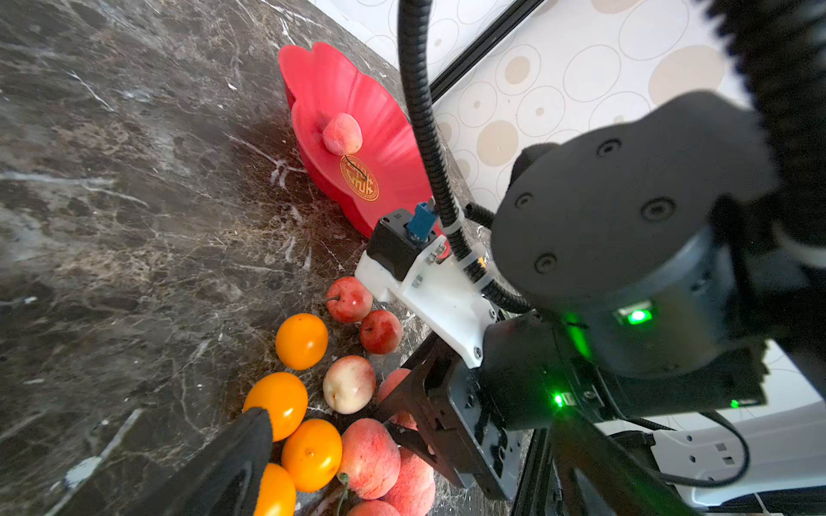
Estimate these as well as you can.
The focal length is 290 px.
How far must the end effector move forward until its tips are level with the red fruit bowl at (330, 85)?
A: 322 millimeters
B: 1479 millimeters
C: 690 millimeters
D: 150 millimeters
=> A: 322 millimeters
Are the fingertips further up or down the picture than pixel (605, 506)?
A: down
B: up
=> B: up
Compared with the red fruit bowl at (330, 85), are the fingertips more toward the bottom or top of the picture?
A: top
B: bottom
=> B: bottom
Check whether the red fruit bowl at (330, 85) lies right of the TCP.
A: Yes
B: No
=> B: No
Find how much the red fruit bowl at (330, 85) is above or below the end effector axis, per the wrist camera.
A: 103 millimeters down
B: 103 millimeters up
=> B: 103 millimeters up
